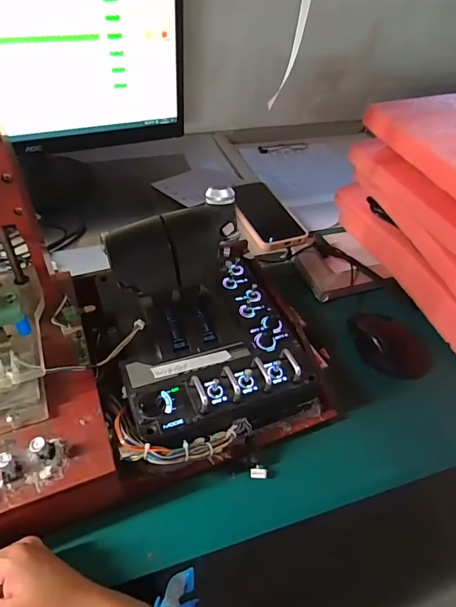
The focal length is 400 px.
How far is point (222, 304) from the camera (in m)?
0.35
